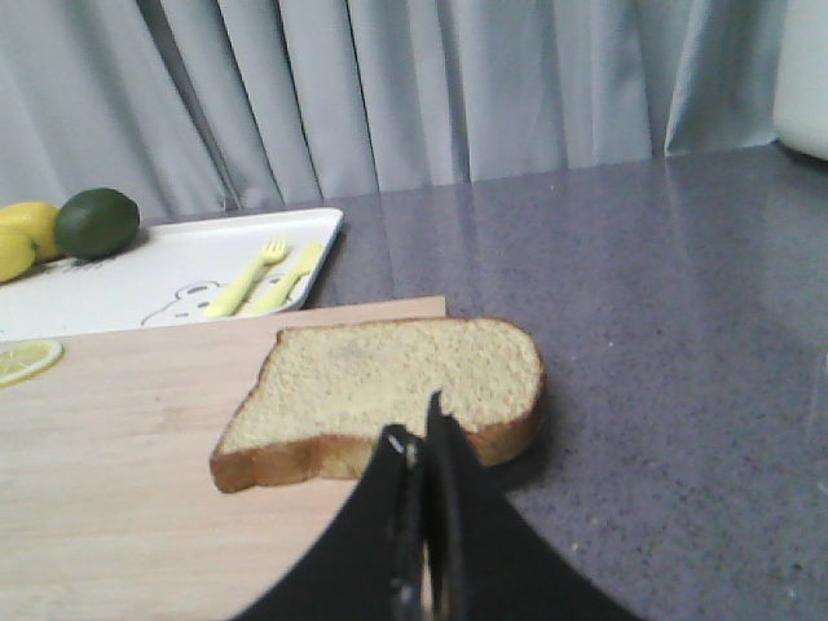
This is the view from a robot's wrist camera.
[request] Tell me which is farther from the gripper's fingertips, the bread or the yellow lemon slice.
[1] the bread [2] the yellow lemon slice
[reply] 2
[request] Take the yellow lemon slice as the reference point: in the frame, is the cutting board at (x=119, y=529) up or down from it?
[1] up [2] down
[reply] 2
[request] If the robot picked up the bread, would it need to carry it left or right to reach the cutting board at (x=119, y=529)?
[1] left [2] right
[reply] 1
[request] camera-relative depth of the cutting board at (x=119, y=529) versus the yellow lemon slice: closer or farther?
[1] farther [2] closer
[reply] 2
